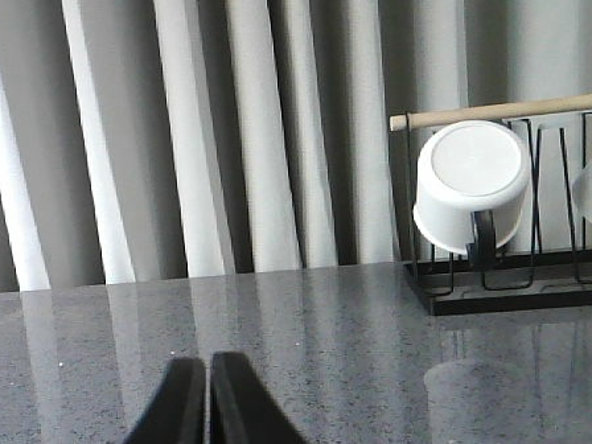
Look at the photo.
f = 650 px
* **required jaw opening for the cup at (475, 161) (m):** 0.086
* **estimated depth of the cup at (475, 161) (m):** 0.546
